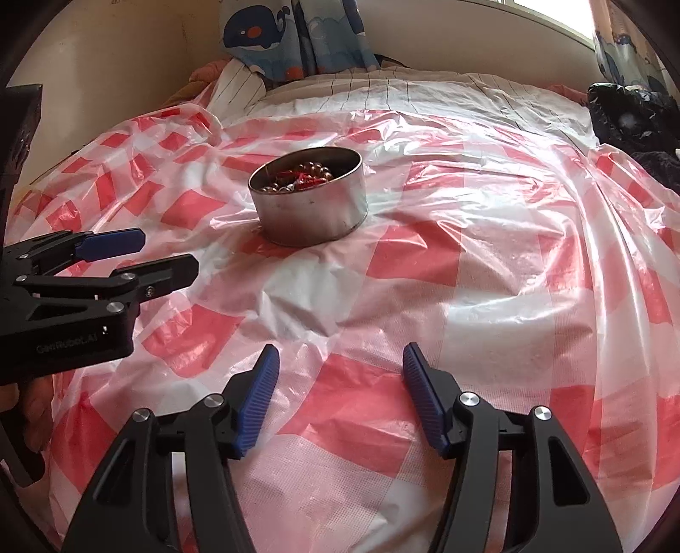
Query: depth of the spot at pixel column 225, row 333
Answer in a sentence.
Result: In this image, the depth of the spot at pixel column 225, row 333 is roughly 0.147 meters.
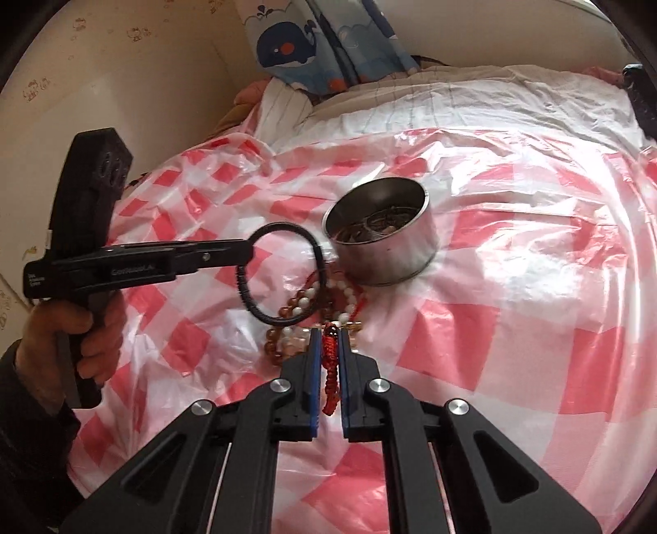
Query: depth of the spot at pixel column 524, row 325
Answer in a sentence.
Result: In this image, the depth of the spot at pixel column 524, row 325 is roughly 0.118 meters.
